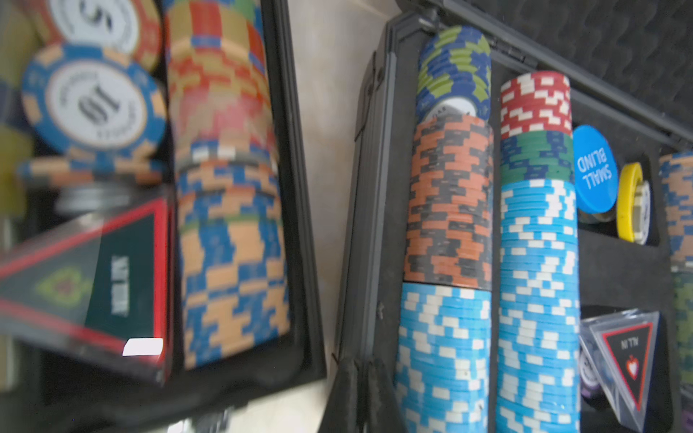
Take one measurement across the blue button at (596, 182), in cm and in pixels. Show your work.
Real size ≈ 5.5 cm
Edges: (593, 127), (599, 212)
Apparent size = √((599 − 593)² + (212 − 127)²) = 85 px
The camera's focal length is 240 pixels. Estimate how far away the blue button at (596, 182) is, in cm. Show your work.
Depth = focal length × real size / apparent size = 240 × 5.5 / 85 = 15.5 cm
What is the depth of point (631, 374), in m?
0.143
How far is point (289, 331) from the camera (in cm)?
10.4
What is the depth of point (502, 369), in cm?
11.5
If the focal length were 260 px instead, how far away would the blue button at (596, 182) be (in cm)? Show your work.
Depth = focal length × real size / apparent size = 260 × 5.5 / 85 = 16.8 cm
